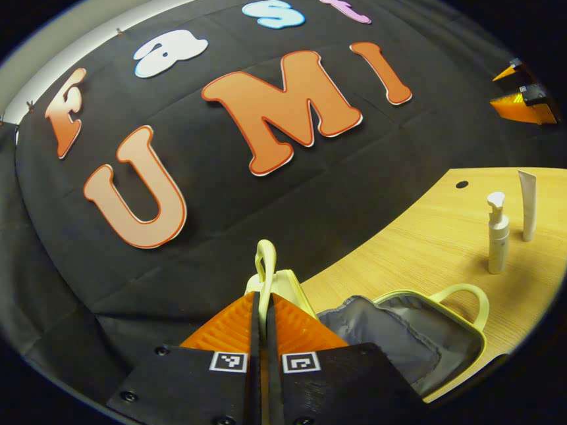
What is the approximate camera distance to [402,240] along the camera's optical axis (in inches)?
22.70

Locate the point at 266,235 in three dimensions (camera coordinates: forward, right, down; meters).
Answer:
(0.601, -0.049, 0.077)

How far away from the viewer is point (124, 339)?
18.03 inches

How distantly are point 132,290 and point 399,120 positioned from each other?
1108 mm

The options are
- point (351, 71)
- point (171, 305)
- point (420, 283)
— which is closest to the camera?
point (420, 283)

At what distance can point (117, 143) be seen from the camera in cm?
41.9

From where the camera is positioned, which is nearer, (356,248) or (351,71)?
(351,71)

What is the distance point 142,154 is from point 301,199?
461 millimetres

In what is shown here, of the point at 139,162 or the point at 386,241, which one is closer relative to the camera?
the point at 139,162

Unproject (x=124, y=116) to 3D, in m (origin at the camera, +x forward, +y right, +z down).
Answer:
(0.404, -0.435, -0.307)

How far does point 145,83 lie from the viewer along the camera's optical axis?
0.392m

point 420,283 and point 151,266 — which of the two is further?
point 151,266

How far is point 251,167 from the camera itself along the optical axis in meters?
0.524

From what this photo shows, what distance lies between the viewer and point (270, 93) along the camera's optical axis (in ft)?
1.562

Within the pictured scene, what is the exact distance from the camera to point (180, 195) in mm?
499

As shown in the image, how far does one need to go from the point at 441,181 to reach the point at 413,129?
0.277 metres

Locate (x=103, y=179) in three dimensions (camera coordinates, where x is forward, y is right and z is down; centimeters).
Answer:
(43.5, -51.5, -10.7)

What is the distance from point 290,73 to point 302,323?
627 millimetres

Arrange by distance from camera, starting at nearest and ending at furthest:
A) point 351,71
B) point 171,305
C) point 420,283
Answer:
point 420,283 → point 351,71 → point 171,305

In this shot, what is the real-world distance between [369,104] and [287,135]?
0.293m

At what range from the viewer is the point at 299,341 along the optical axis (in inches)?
3.29

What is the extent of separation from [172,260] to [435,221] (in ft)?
2.691

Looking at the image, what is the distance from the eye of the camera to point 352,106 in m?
0.527
